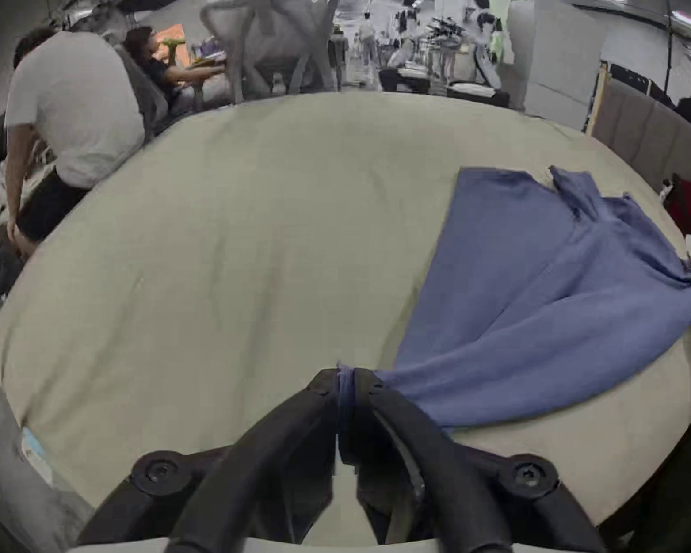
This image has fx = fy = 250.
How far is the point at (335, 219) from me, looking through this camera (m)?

0.277

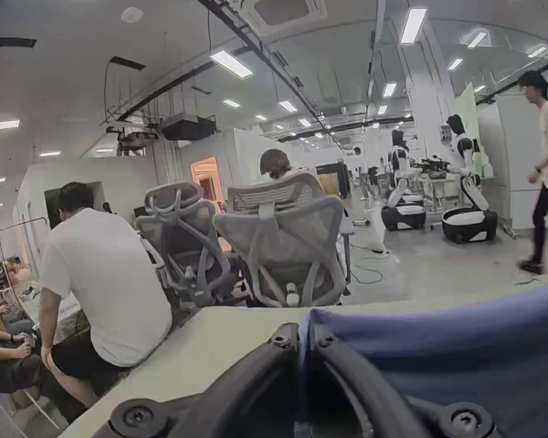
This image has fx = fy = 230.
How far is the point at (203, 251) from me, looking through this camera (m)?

1.364

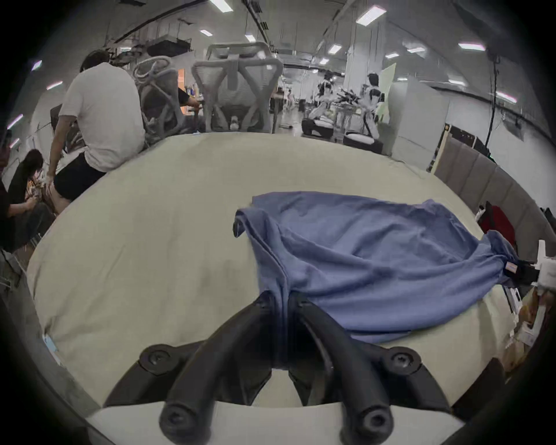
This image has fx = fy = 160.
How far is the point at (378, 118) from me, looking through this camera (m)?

2.170

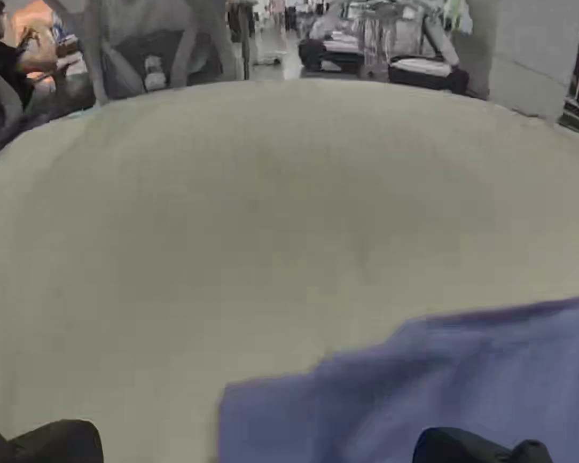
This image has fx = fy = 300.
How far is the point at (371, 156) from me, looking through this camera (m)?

0.361

